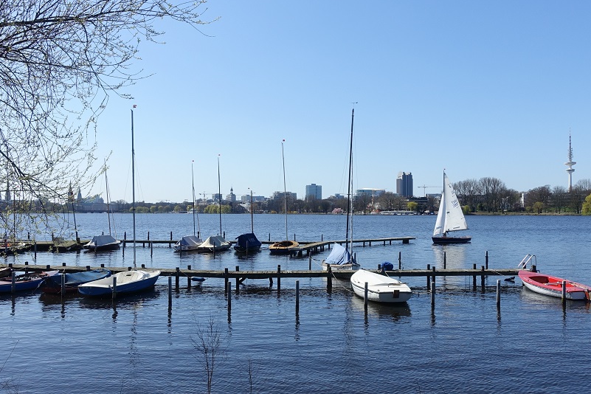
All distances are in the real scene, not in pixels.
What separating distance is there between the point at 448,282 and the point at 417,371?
24.9 meters

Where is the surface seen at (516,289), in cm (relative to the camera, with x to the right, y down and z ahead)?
(1541, 645, 3977)

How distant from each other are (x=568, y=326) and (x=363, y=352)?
38.3 ft

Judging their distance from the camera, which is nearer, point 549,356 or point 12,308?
point 549,356

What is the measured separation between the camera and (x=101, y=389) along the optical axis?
1800cm

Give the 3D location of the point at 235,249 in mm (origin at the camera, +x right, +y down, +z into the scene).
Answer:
(-7717, 6770, 75368)

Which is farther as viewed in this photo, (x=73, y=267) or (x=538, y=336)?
(x=73, y=267)

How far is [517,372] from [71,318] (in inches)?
883

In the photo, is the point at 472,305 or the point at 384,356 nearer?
the point at 384,356

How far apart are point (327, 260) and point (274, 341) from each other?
21.1 m

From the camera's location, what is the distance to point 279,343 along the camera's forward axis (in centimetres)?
2434

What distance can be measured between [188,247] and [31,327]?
146 ft

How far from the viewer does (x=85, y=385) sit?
729 inches

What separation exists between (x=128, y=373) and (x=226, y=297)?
17115 millimetres

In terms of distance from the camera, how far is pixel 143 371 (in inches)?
793

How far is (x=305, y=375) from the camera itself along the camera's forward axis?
1945 cm

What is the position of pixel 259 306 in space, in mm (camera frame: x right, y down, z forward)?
(-2123, 6491, 34272)

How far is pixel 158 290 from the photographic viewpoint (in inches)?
1582

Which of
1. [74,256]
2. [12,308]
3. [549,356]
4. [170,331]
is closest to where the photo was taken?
[549,356]

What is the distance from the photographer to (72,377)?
1946 cm

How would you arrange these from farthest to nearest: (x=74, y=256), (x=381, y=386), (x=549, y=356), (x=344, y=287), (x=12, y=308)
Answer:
(x=74, y=256) > (x=344, y=287) > (x=12, y=308) > (x=549, y=356) > (x=381, y=386)

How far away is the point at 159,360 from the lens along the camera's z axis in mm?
21705

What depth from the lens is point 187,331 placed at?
26985mm
